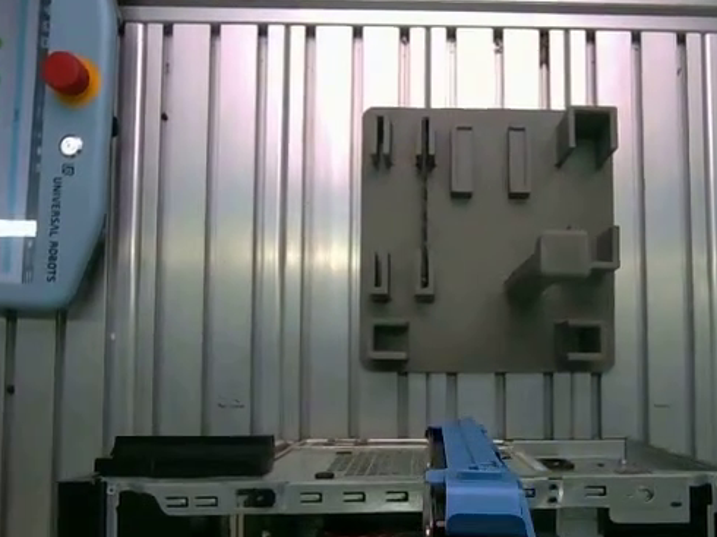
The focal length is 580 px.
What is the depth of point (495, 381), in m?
0.48
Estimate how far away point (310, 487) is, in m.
0.30
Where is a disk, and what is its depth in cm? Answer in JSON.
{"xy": [470, 479], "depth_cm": 14.6}
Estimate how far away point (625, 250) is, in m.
0.49
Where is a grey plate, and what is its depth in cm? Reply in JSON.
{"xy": [485, 243], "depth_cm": 47.5}
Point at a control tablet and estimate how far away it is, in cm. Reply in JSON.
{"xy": [38, 142], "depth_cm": 44.2}
